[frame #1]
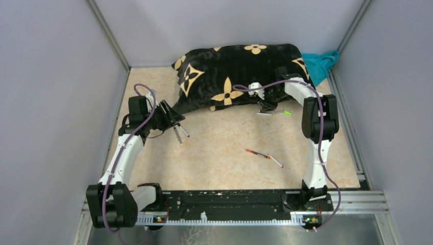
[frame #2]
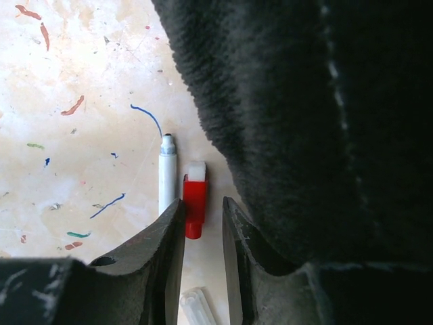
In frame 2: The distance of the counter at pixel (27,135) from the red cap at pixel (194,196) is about 0.09 m.
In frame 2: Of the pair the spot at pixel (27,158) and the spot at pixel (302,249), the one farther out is the spot at pixel (27,158).
